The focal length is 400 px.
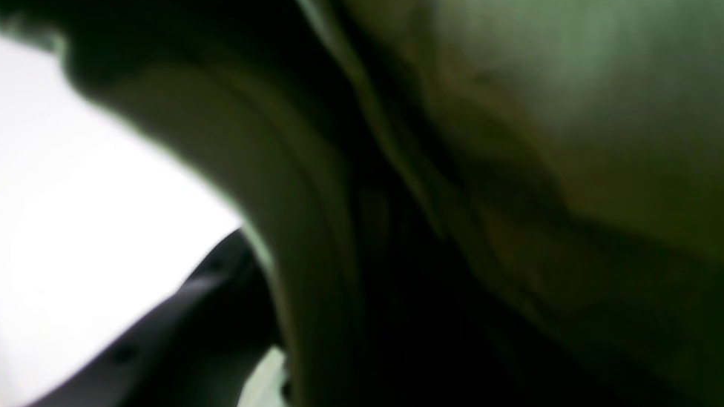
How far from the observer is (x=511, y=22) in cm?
10.0

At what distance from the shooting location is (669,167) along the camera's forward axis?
0.315 ft

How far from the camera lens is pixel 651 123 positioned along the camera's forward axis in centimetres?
9.5

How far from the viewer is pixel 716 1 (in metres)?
0.08

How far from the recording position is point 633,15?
0.298 ft

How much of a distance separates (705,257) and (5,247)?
15.89 inches

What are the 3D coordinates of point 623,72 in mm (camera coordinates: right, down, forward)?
(57, -29, 95)

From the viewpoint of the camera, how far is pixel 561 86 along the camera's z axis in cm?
9.6

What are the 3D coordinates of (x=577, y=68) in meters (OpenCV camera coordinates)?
(0.048, -0.030, 0.097)

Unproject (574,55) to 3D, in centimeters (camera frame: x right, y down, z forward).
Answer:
(4.8, -3.3, 9.7)

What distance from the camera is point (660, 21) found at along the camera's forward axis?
0.09 m

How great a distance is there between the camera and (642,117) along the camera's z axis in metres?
0.10

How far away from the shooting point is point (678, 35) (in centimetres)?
8.9
